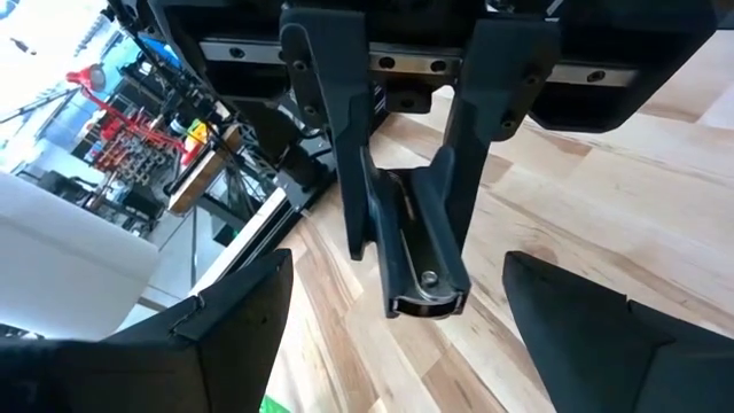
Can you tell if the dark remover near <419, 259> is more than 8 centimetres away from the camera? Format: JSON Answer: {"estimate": true}
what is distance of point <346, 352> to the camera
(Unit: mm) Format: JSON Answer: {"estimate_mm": 419}
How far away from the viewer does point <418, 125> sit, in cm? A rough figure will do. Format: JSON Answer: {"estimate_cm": 58}
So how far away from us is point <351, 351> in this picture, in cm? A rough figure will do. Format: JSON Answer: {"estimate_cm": 41}
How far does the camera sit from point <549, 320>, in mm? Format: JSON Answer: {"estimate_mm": 86}
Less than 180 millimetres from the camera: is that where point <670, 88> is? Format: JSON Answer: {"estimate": false}
